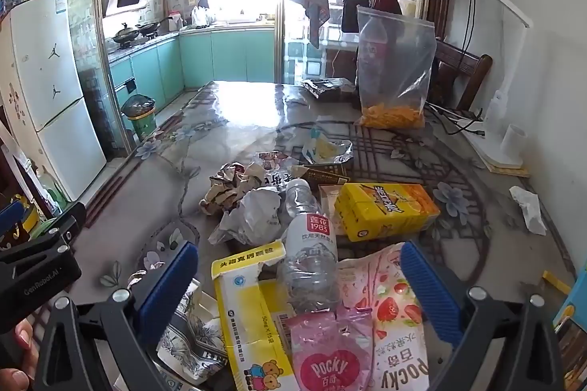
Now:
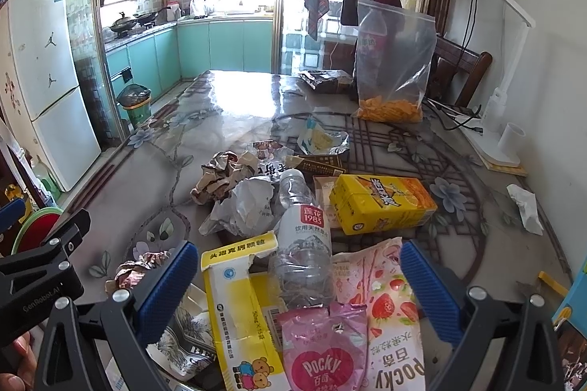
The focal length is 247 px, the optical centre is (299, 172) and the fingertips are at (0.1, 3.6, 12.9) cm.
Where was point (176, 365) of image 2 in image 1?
[189, 369]
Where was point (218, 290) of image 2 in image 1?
[229, 297]
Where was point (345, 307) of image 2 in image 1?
[351, 310]
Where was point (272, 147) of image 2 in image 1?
[278, 158]
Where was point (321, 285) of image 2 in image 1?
[327, 290]
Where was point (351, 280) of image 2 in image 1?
[357, 285]
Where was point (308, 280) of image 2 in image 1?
[315, 286]
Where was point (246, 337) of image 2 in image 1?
[256, 341]
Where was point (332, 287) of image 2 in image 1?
[338, 292]
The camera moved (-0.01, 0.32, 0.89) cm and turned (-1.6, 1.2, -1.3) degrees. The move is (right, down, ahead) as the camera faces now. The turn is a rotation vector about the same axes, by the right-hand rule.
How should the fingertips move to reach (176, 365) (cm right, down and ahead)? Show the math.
Match in image 1: (189, 369)
Lens distortion: too large to triangulate
Depth ≈ 12.5 cm
Right of the camera ≈ -9.2 cm
Down from the camera ≈ 14.5 cm
From the fingertips = (right, down, depth) − fingertips = (-9.2, 14.5, 12.5) − (0.1, 3.6, 12.9) = (-9.3, 10.9, -0.4) cm
Is that point where the fingertips would close? no
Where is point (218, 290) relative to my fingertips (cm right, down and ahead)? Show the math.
Match in image 1: (229, 297)
Lens distortion: too large to triangulate
Depth ≈ 17.4 cm
Right of the camera ≈ -6.5 cm
Down from the camera ≈ 9.5 cm
From the fingertips = (right, down, depth) − fingertips = (-6.5, 9.5, 17.4) − (0.1, 3.6, 12.9) = (-6.6, 5.9, 4.5) cm
Is that point where the fingertips would close? no
